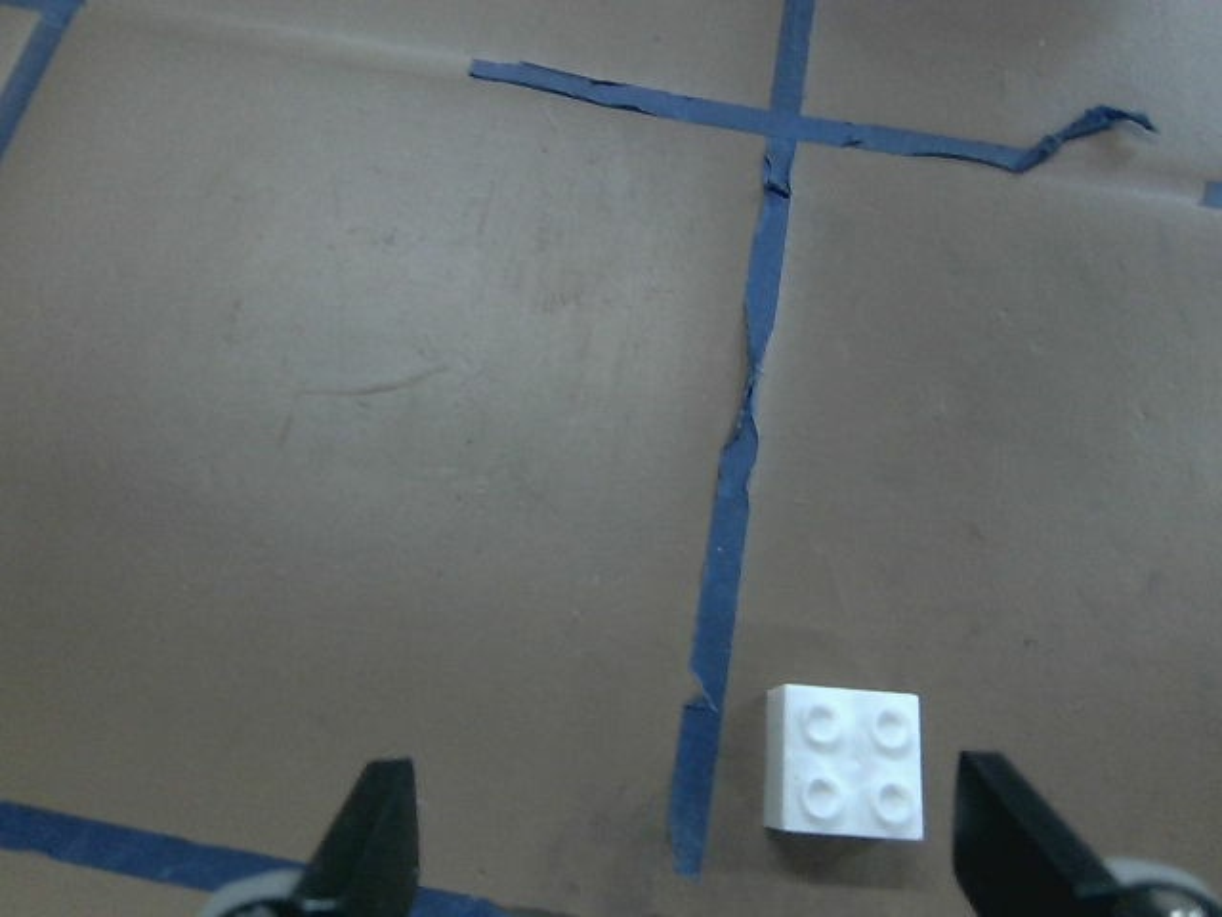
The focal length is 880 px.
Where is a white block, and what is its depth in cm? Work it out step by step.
Position in the image: (842, 746)
Edge pixels: (843, 833), (848, 690)
Size in pixels = √((848 − 843)² + (833 − 690)²) = 143 px
Real size ≈ 3.1 cm
Distance from the camera = focal length × real size ÷ size in pixels = 880 × 3.1 ÷ 143 = 19.1 cm
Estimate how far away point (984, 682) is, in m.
0.225
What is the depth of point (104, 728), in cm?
21.5
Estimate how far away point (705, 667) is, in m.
0.224
